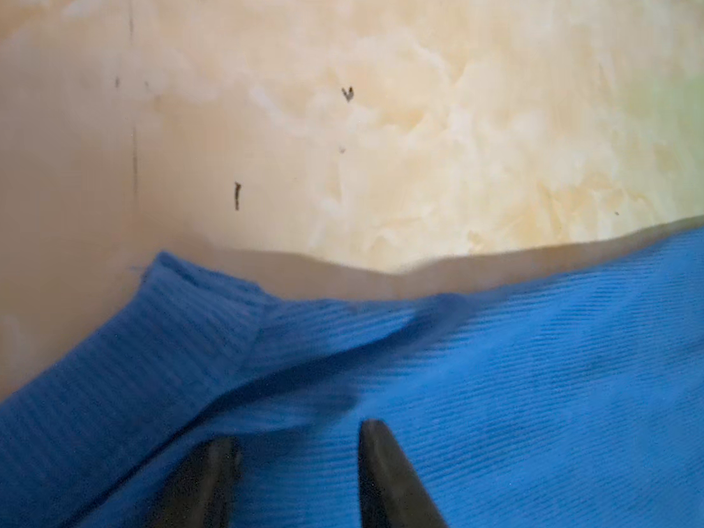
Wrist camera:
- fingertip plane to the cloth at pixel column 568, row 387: 49 millimetres
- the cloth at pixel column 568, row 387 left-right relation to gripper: right
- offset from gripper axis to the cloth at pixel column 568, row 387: 102 millimetres right and 39 millimetres down
